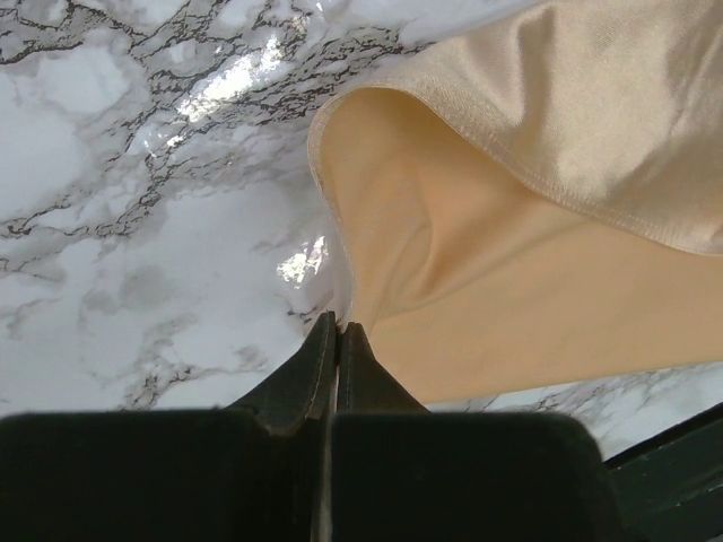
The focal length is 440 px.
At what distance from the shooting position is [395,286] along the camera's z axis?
213 mm

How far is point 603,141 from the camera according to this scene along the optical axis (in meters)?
0.20

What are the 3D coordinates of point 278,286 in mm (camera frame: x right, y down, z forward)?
(-42, 5, 218)

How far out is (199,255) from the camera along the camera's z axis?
207 millimetres

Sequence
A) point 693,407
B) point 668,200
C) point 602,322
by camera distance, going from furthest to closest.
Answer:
1. point 693,407
2. point 602,322
3. point 668,200

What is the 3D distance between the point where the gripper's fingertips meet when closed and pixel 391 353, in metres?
0.09

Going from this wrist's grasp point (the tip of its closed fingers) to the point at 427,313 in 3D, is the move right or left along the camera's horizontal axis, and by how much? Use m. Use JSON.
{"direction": "right", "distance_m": 0.039}

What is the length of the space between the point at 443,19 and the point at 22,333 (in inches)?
9.56

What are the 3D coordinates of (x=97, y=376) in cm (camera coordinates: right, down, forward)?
(-14.1, 5.3, 23.2)

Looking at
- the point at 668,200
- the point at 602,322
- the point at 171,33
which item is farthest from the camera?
the point at 602,322

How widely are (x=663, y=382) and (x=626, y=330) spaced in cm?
5.9

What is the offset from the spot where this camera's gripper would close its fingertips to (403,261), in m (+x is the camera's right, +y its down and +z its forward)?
(0.025, -0.026, 0.059)

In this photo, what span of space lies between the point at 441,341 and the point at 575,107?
0.13 meters

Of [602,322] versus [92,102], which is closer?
[92,102]

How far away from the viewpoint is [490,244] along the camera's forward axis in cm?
21.1

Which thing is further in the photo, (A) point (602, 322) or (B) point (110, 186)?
(A) point (602, 322)

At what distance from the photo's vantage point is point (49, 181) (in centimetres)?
18.6

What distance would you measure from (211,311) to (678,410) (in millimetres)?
295

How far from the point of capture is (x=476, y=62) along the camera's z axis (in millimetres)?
174

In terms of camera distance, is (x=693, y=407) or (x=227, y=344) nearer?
(x=227, y=344)

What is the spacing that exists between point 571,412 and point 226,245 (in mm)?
229

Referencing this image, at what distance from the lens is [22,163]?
18.2 cm

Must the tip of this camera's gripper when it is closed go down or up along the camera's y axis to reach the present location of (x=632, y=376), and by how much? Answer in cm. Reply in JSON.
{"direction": "down", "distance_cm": 4.2}

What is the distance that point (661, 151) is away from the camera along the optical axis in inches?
7.95

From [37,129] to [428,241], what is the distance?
0.17 metres

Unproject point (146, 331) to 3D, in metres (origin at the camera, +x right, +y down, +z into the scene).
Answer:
(-0.110, 0.028, 0.223)

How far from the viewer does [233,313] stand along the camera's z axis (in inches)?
8.75
